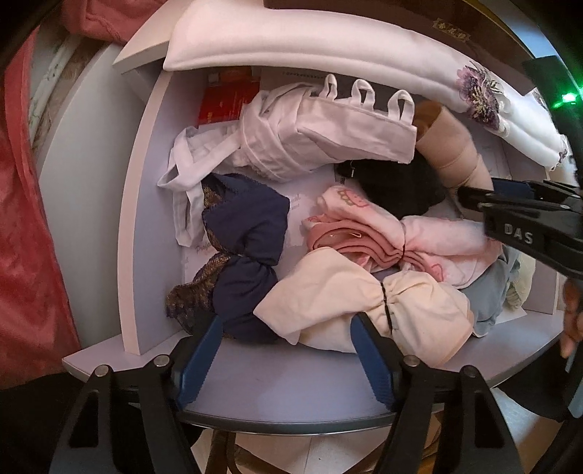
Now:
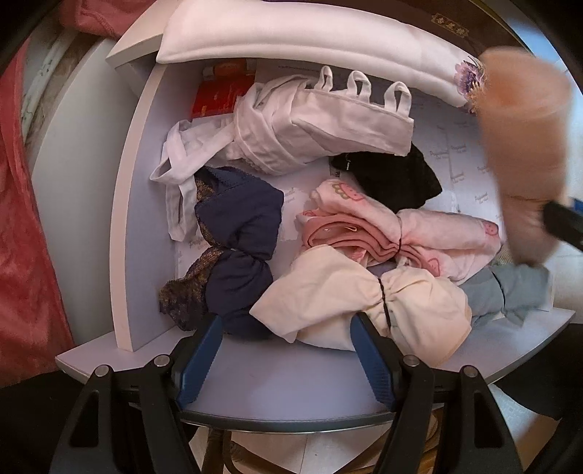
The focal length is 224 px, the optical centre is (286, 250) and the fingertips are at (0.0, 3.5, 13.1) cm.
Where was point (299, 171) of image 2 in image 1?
[304, 178]
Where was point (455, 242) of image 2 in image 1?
[458, 248]
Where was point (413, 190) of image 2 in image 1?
[416, 197]
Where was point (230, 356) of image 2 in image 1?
[234, 359]
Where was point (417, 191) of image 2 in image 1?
[421, 198]
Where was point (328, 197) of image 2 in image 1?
[333, 203]
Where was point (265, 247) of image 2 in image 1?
[271, 252]
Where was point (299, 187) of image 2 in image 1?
[304, 193]
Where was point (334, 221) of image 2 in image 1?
[339, 227]
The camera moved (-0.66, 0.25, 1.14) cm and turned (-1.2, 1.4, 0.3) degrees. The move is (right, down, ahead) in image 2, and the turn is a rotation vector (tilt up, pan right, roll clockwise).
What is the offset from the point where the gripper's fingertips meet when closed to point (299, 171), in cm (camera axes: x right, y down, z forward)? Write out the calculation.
Same point in image 1: (304, 178)
Lens distortion: small
With the camera's turn undone = (304, 178) rotated by (1.2, -1.4, -0.3) degrees = (298, 173)
Disparity in y = 173 - 171 = 2 px, too small to triangulate
Depth ≈ 17.8 cm
Right of the camera ≈ 1.1 cm
Down from the camera ≈ -6.6 cm
Offset = (right, down, depth) - fingertips = (1.1, -6.6, 17.8) - (0.0, 3.5, 13.1) = (1.1, -10.1, 4.7) cm
If I closed now, would that point be between the fingertips? no
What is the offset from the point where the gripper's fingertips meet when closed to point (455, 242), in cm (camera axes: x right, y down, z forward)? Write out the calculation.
Same point in image 1: (458, 248)
Lens distortion: too large to triangulate
Depth ≈ 14.6 cm
Right of the camera ≈ 13.9 cm
Down from the camera ≈ -0.7 cm
Offset = (right, down, depth) - fingertips = (13.9, -0.7, 14.6) - (0.0, 3.5, 13.1) = (13.9, -4.2, 1.5) cm
If I closed now, would that point be between the fingertips? no
